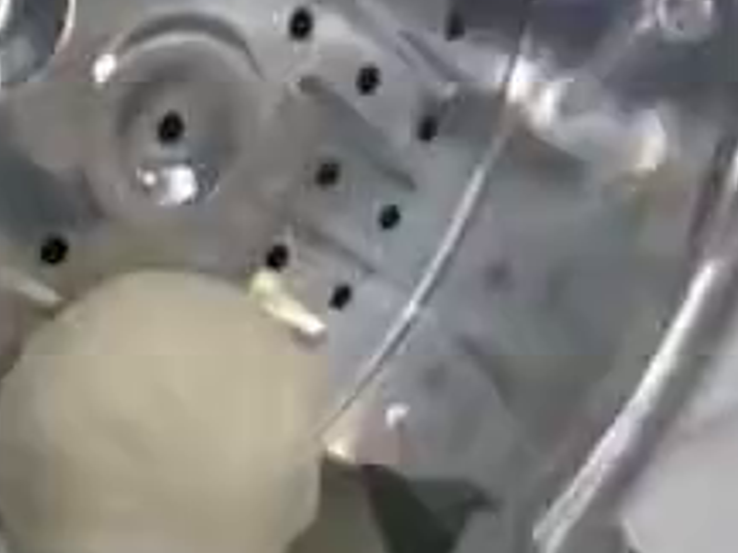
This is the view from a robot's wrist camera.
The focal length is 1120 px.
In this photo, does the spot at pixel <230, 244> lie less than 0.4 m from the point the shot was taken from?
Yep.
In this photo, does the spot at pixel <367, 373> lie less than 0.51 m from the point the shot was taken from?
Yep.
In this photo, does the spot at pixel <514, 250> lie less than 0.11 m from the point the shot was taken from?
Nope.
